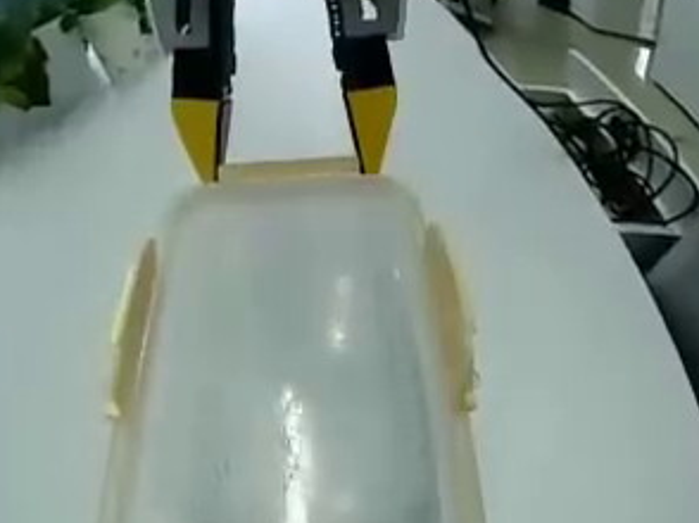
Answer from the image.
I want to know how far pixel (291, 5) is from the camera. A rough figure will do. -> 31 in
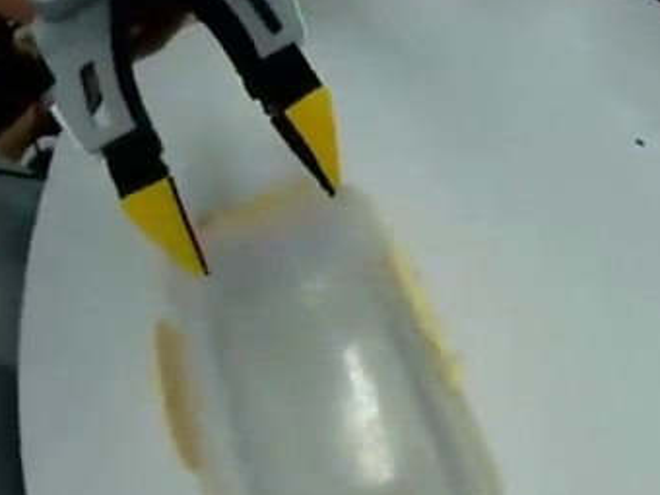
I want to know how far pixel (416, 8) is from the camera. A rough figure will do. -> 19 in
